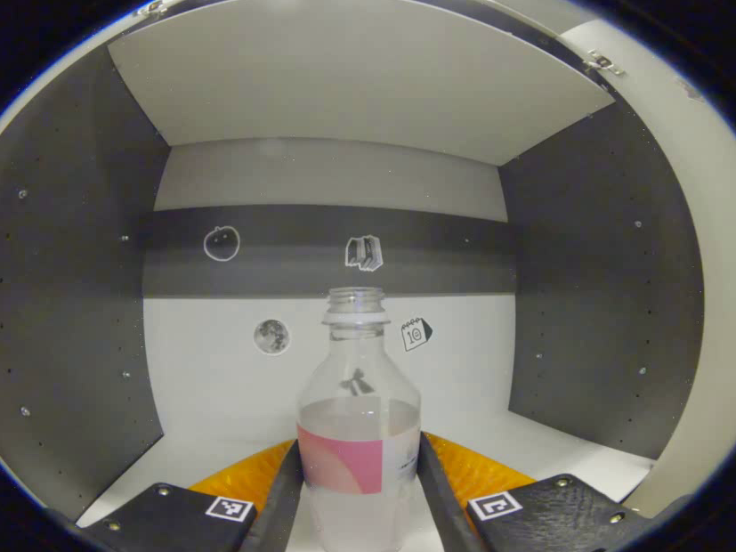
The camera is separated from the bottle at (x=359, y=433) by 0.115 m.
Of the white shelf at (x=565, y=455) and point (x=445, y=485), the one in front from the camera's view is point (x=445, y=485).
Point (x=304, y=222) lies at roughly 0.315 m from the camera.
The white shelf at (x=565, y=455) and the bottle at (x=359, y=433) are 0.279 m apart.
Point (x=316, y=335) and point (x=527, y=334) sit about 0.295 m from each other.
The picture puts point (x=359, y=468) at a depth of 0.110 m.
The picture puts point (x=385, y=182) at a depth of 0.351 m.
